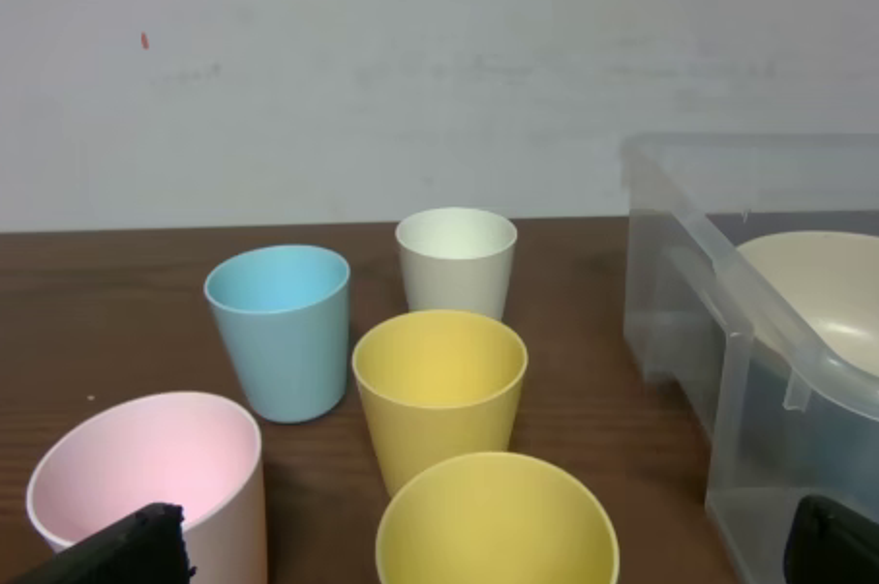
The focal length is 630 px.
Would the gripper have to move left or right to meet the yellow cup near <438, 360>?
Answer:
left
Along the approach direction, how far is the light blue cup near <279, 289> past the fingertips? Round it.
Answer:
10 inches
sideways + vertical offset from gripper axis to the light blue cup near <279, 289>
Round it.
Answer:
left: 4 inches, down: 3 inches
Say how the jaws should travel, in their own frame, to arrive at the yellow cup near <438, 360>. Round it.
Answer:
left: 1 inch, down: 4 inches, forward: 8 inches
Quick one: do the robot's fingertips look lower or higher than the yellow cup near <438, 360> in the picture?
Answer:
lower
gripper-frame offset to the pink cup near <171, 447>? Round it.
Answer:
left: 5 inches, down: 4 inches, forward: 5 inches
